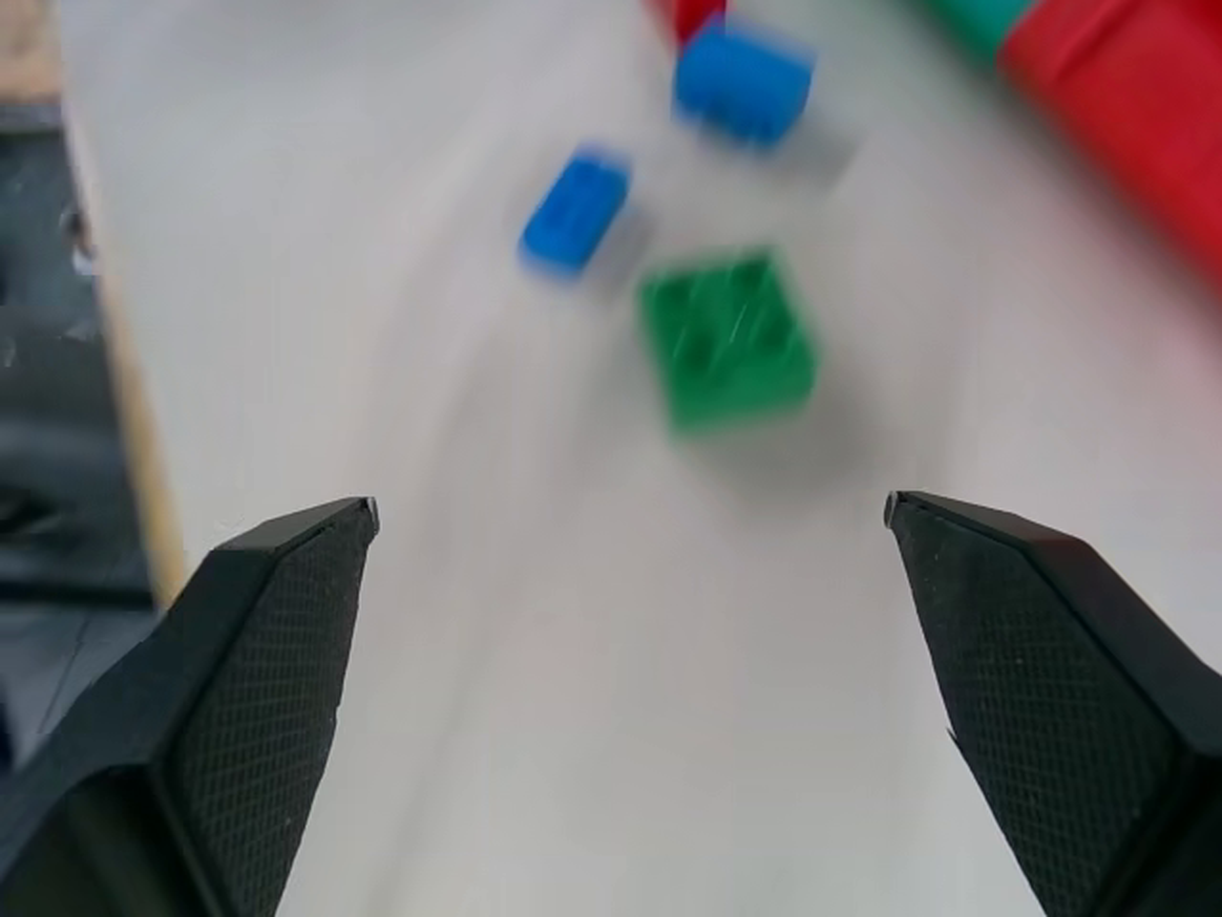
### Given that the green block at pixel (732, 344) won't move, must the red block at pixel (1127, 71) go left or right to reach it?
left

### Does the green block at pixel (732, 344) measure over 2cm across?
yes

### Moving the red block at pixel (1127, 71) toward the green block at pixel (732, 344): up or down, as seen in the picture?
down

